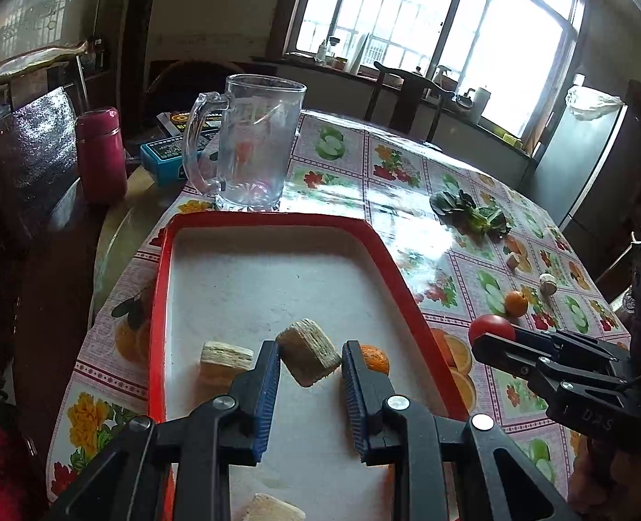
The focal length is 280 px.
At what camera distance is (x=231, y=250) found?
0.854 ft

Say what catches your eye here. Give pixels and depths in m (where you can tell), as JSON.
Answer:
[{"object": "red tray", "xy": [277, 268], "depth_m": 0.262}, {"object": "clear glass mug", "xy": [250, 140]}]

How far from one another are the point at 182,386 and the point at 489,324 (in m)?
0.21

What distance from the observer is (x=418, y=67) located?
131.3 centimetres

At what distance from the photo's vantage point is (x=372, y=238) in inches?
11.77

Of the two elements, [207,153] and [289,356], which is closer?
[289,356]

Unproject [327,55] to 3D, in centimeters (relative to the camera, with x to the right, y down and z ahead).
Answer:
(5.0, -117.7, 131.5)

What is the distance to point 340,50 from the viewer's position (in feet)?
4.30

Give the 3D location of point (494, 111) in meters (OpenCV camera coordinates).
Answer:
(1.162, -1.006, 1.436)

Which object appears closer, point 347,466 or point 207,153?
point 347,466

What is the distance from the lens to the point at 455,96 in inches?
54.34

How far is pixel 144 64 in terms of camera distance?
108.1 centimetres

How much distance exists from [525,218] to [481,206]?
0.509 feet

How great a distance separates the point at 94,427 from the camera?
0.386ft

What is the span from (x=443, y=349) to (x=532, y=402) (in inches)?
5.47

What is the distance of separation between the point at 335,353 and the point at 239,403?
0.05m

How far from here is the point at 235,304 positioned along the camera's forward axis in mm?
222
